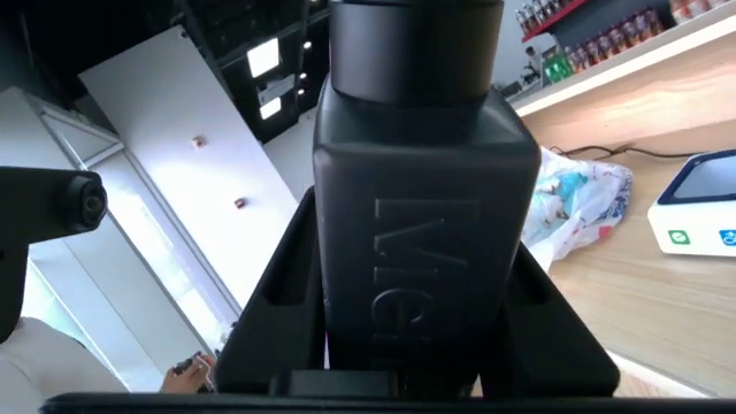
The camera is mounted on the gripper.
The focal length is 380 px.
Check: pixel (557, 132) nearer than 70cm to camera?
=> No.
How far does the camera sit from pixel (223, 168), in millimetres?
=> 3711mm.
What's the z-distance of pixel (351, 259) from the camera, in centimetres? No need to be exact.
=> I'd estimate 7cm.
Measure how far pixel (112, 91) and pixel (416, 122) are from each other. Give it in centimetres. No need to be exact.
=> I'd say 444cm.
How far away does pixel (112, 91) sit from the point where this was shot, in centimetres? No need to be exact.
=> It's 359cm away.
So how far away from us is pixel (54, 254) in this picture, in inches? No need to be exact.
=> Estimated at 95in.
